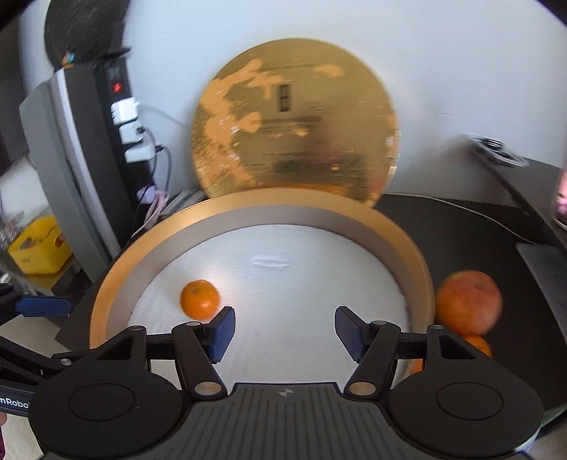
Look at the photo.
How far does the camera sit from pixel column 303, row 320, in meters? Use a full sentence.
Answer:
The distance from the camera to pixel column 303, row 320 is 0.288 m.
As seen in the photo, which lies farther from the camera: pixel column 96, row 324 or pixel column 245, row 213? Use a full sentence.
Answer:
Of pixel column 96, row 324 and pixel column 245, row 213, the one with the larger depth is pixel column 245, row 213.
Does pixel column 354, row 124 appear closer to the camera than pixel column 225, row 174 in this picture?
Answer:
Yes
